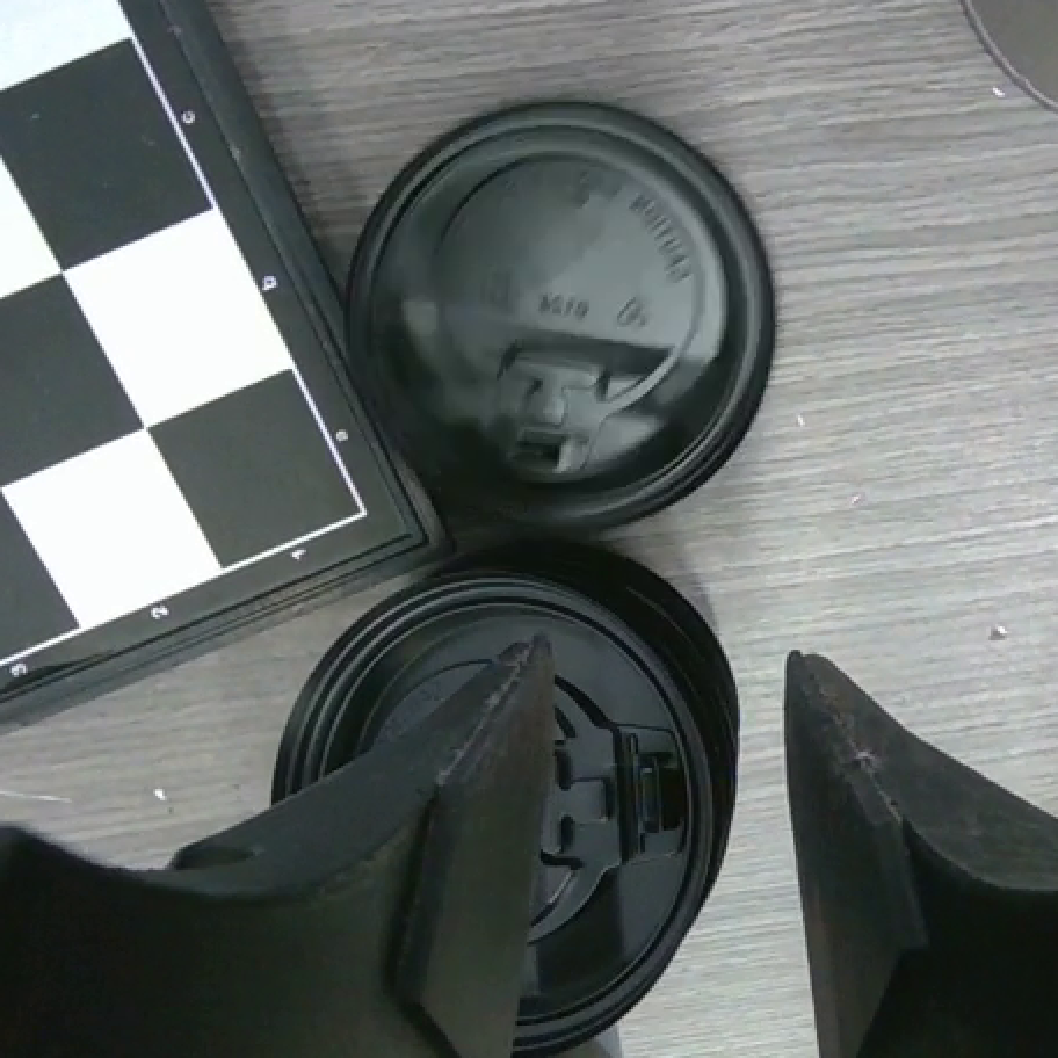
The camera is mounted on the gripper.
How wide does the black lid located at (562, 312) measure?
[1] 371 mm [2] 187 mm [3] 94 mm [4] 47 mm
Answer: 3
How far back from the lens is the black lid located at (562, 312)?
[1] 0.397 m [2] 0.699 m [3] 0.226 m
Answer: 3
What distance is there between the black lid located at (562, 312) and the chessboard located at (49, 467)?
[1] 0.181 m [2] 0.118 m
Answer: 2
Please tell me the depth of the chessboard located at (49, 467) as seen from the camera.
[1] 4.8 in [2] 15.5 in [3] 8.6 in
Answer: 3
